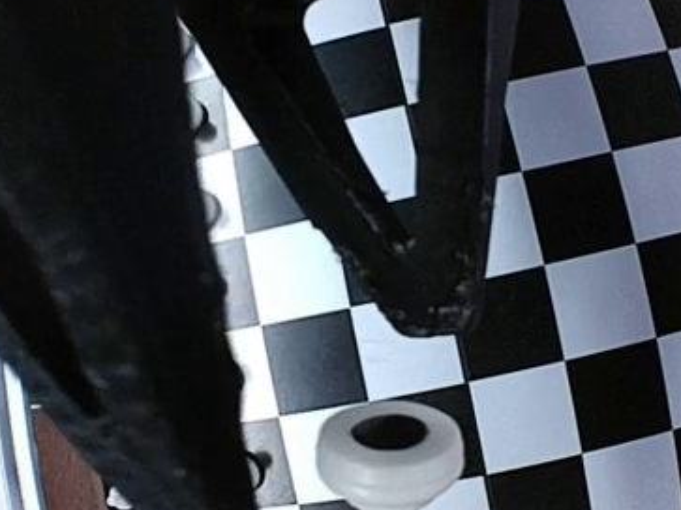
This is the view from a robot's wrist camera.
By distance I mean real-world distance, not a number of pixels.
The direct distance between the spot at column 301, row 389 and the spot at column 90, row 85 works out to 18.4 centimeters.
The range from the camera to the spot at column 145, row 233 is 4.0 centimeters.
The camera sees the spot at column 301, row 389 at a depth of 21.0 centimeters.
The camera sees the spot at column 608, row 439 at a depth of 18.8 centimeters.
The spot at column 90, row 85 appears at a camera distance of 3.4 centimeters.
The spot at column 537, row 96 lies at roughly 20.3 centimeters from the camera.
